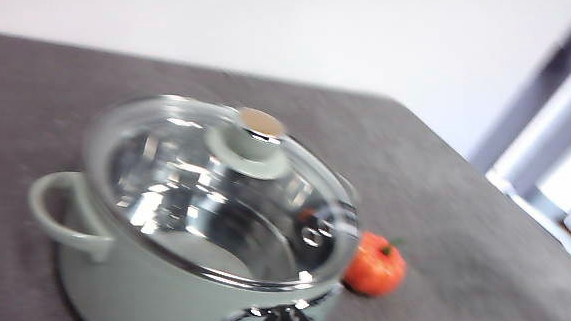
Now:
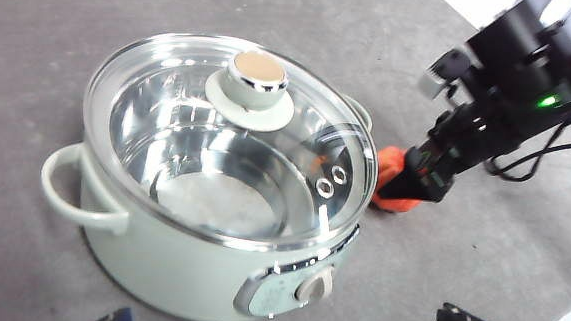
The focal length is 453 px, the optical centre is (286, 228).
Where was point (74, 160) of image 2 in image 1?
[66, 187]
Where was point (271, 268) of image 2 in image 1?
[248, 310]
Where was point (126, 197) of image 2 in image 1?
[112, 221]
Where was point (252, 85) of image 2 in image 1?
[252, 135]
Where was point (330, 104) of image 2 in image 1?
[317, 174]
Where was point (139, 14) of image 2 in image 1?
[147, 94]
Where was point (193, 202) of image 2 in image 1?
hidden
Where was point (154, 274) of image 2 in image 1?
[126, 308]
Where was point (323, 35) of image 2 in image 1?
[313, 133]
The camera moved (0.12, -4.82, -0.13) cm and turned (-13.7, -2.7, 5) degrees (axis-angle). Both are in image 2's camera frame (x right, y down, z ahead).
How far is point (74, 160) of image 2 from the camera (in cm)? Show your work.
Same point in image 1: (66, 187)
Lens distortion: small
Corrected for the turn = (66, 187) rotated by (13.7, 2.7, -5) degrees = (75, 95)
Disparity in y = 95 − 160 = -65 px
Pixels from centre = 95 − 228 = -133 px
Depth = (focal length × move down − pixels from centre × move ahead) ÷ disparity = (453 × (-4.82) − (-133) × (-0.13)) ÷ (-65) = (-2183.46 − 17.29) ÷ (-65) = -2200.75 ÷ (-65) = 33.9 cm
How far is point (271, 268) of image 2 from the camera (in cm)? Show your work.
Same point in image 1: (248, 310)
Lens distortion: small
Corrected for the turn = (248, 310) rotated by (13.7, 2.7, -5) degrees = (272, 203)
Disparity in y = 203 − 268 = -65 px
Pixels from centre = 203 − 228 = -25 px
Depth = (focal length × move down − pixels from centre × move ahead) ÷ disparity = (453 × (-4.82) − (-25) × (-0.13)) ÷ (-65) = (-2183.46 − 3.25) ÷ (-65) = -2186.71 ÷ (-65) = 33.6 cm
